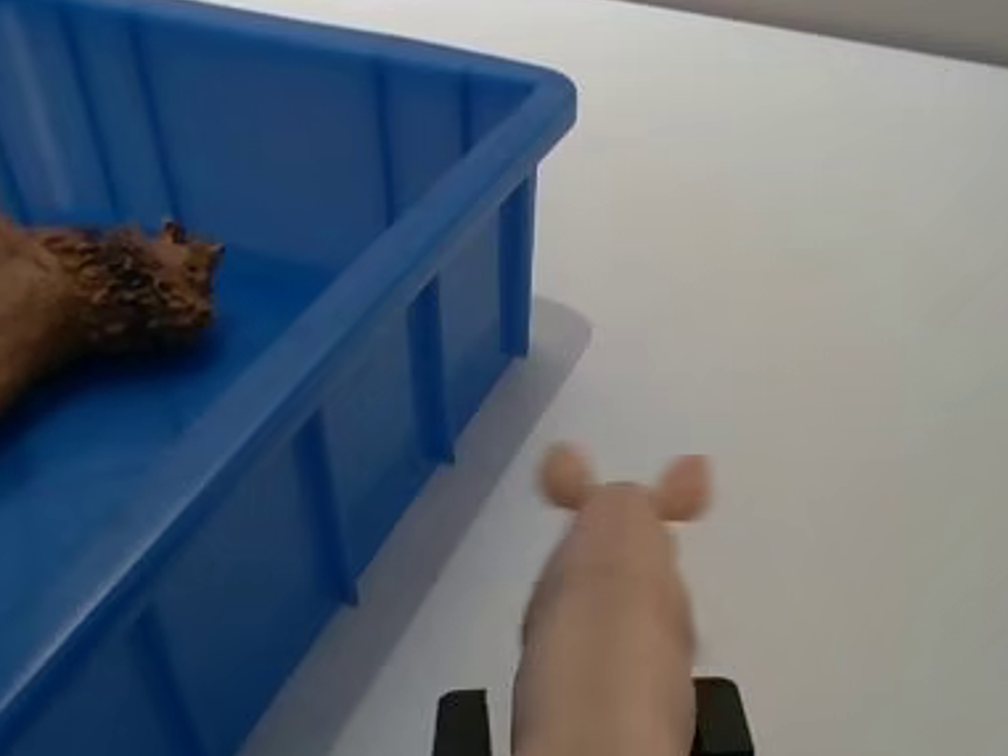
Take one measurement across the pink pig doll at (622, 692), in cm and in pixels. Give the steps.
True span ~ 2.8 cm
Edges: (515, 692), (695, 693)
Span in pixels = sqrt((695 - 515)**2 + (693 - 692)**2) = 180 px
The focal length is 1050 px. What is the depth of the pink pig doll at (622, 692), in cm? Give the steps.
Distance from the camera = focal length * true span / span in pixels = 1050 * 2.8 / 180 = 16.3 cm
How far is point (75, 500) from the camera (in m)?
0.25
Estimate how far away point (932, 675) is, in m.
0.22
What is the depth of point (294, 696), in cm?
21.0
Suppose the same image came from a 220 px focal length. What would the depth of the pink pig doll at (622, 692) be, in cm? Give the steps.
Distance from the camera = focal length * true span / span in pixels = 220 * 2.8 / 180 = 3.4 cm
